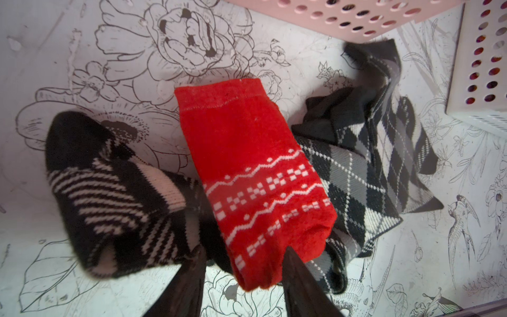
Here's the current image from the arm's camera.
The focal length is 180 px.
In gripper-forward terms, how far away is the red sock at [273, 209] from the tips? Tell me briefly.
Approximately 2.2 cm.

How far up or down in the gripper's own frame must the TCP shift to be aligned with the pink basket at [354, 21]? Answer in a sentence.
Move the gripper 11.4 cm up.

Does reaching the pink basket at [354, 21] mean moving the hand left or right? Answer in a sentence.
That's right.

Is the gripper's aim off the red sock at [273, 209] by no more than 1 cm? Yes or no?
No

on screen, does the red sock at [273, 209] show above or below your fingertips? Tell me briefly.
In the picture, the red sock at [273, 209] is above the fingertips.

